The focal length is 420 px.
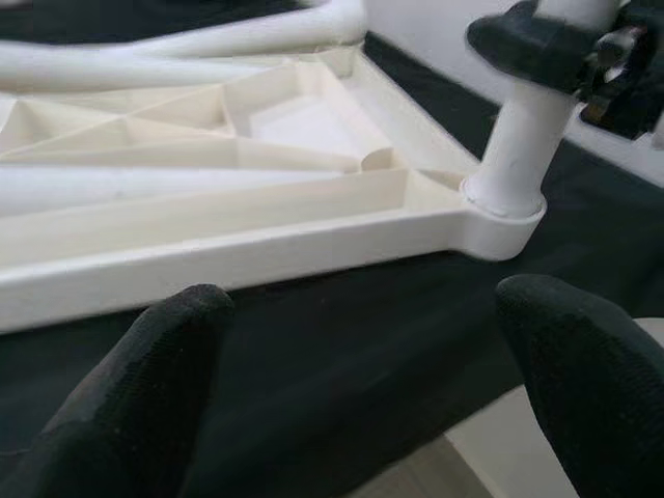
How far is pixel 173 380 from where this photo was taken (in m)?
0.071

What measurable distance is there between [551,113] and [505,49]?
0.153 ft

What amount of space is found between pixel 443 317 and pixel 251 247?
0.124 meters

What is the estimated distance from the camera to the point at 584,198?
372mm

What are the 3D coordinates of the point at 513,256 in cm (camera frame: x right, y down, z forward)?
(12.4, 0.7, 30.1)

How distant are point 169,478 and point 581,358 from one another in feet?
0.230

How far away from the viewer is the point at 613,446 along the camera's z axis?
6.3 cm

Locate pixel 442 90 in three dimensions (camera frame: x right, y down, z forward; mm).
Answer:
(128, -192, 522)

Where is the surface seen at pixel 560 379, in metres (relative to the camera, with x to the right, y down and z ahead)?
(0.040, 0.024, 0.075)

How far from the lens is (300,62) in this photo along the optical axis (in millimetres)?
450

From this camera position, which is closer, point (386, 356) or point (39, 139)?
point (386, 356)

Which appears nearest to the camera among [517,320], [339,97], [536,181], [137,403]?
[137,403]

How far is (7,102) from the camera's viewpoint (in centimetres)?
31.9

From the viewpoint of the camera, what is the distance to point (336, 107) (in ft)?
1.406

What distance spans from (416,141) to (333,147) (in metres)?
0.081

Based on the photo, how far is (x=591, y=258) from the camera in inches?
12.45

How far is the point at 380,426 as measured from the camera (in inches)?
8.62

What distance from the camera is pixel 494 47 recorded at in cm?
22.7

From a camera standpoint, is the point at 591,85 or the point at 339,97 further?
the point at 339,97

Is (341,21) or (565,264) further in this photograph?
(341,21)

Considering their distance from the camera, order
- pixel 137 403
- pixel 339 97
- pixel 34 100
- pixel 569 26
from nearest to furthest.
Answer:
pixel 137 403 < pixel 569 26 < pixel 34 100 < pixel 339 97

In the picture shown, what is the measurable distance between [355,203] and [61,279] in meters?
0.189

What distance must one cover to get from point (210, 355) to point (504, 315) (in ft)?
0.211
